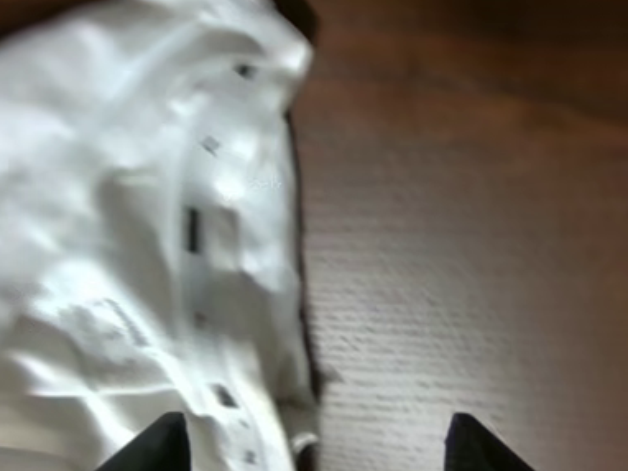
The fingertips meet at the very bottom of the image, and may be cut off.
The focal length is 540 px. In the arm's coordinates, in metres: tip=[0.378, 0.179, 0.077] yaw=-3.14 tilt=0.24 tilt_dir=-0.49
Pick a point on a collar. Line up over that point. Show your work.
Collar: pixel (216, 213)
Going straight down, the gripper lands at: (377, 285)
Gap right in the picture: about -0.052 m
Gap up in the picture: about 0.023 m
Picture right, in the arm's axes = (cos(yaw), sin(yaw)) = (cos(-3.14), sin(-3.14)) = (-1.000, -0.002)
Picture up, in the arm's axes = (-sin(yaw), cos(yaw)) = (0.002, -1.000)
Move = gap right * picture right + gap up * picture up = -0.052 * (-1.000, -0.002) + 0.023 * (0.002, -1.000) = (0.052, -0.023) m
New position = tip + move = (0.378, 0.179) + (0.052, -0.023) = (0.430, 0.156) m
Length of the move = sqrt(0.052^2 + (-0.023)^2) = 0.057 m
Already lined up (within 0.02 m)? 0.057 >= 0.02, so no
